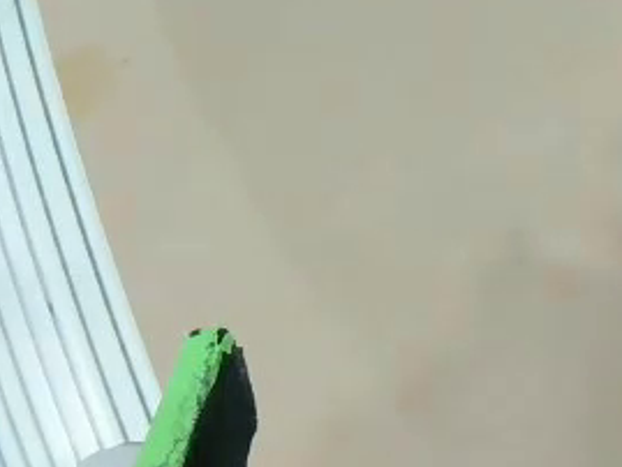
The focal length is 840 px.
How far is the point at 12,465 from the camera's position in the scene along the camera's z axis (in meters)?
0.741

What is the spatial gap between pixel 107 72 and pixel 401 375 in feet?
0.831

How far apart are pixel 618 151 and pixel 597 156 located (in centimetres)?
1.1

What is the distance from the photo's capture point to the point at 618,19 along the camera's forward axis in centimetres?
39.4

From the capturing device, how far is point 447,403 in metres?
0.435

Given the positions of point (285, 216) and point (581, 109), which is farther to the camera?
point (285, 216)

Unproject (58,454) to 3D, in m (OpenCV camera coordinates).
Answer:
(-0.228, 0.201, 0.718)

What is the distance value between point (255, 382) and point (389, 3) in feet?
0.738

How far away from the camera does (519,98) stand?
1.359ft

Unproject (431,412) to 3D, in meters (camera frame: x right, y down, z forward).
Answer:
(0.063, 0.097, 0.439)

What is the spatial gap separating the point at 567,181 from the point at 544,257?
0.133ft

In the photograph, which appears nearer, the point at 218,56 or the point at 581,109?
the point at 581,109

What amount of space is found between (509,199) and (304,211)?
0.113 meters

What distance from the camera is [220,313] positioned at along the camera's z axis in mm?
481

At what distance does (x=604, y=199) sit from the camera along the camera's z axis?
1.317 feet

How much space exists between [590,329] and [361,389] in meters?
0.127

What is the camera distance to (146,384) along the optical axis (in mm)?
673

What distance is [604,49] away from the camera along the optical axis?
39.7 centimetres

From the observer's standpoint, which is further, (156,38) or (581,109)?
(156,38)

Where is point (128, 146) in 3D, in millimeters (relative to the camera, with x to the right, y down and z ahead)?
(-111, -51, 498)

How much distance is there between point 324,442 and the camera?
0.461 meters
